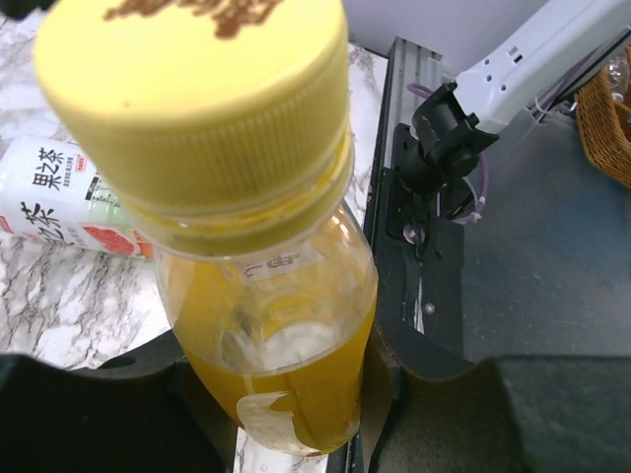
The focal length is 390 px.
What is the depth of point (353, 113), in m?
0.576
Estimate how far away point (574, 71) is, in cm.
62.4
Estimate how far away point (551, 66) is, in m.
0.347
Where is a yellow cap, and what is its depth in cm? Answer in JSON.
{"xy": [204, 105], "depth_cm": 3.9}
